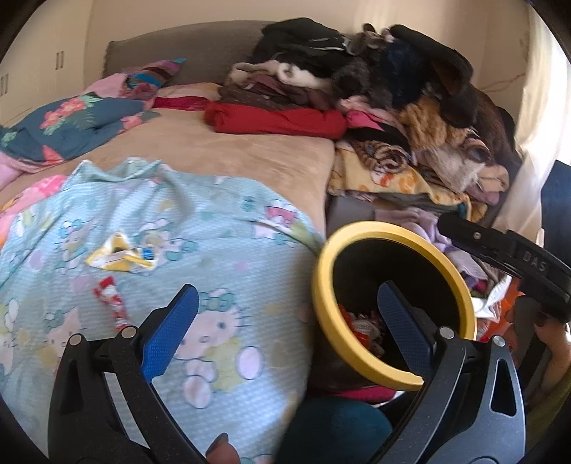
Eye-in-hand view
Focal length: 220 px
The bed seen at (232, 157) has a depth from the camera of 54.0 cm.
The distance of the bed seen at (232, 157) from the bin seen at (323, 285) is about 43.2 cm.
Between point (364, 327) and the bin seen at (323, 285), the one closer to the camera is the bin seen at (323, 285).
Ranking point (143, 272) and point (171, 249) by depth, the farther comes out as point (171, 249).
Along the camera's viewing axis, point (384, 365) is 16.8 cm out.
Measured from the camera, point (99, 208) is 28.6 cm away.
